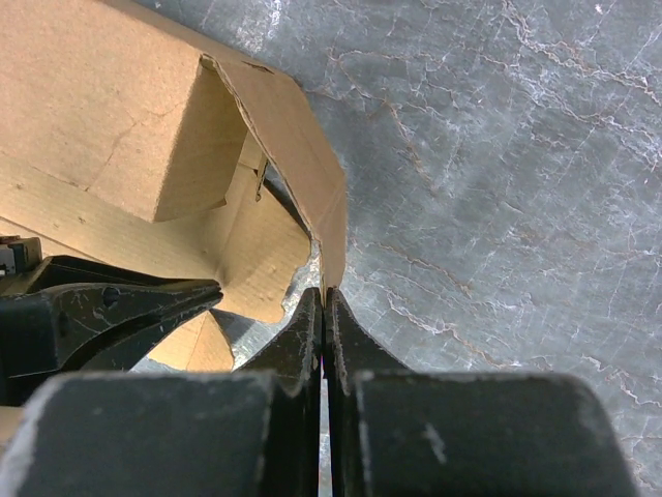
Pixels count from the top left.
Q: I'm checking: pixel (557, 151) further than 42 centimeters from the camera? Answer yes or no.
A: No
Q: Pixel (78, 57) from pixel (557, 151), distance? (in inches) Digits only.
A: 7.8
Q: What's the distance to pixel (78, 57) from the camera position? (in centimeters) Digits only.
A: 11.2
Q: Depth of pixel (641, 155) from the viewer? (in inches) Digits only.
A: 7.5
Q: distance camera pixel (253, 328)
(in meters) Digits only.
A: 0.247
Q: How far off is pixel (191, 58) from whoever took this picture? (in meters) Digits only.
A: 0.109
